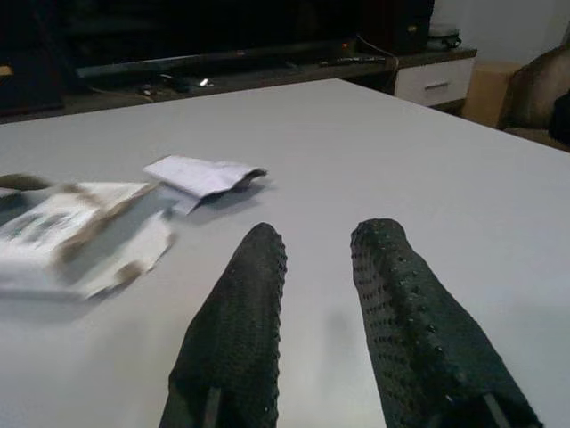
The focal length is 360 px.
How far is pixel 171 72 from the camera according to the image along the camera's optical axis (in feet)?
4.073

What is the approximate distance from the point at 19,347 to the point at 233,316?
7.83 inches

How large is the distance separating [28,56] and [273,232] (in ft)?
3.627

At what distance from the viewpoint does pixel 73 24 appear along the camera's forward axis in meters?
1.052

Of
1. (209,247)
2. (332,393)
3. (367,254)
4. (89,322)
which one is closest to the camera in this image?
(367,254)

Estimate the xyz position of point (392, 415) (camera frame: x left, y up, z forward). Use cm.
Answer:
(-2.1, -4.0, 7.1)

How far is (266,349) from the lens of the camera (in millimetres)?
62

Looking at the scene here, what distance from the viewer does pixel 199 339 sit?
0.061m

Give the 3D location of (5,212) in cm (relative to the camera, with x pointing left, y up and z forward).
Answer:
(22.8, -0.1, 29.2)

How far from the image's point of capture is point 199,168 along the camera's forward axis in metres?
0.327

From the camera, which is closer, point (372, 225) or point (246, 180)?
point (372, 225)

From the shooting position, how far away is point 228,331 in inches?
2.40

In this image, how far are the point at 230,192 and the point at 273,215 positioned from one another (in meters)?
0.061

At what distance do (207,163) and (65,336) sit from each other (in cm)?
18.1

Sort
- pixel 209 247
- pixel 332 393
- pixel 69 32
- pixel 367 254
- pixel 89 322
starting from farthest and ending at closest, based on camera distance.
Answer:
pixel 69 32 → pixel 209 247 → pixel 89 322 → pixel 332 393 → pixel 367 254

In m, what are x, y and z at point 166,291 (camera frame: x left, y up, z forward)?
(0.076, -0.050, 0.229)

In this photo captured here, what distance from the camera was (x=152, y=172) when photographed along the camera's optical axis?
0.322 m

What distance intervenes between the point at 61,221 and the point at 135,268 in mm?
61

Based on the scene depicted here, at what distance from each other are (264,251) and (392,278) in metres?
0.029

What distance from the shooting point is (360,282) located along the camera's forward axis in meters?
0.098

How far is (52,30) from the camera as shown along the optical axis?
3.381ft

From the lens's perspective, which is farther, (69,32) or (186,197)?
(69,32)

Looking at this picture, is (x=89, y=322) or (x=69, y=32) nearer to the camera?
(x=89, y=322)
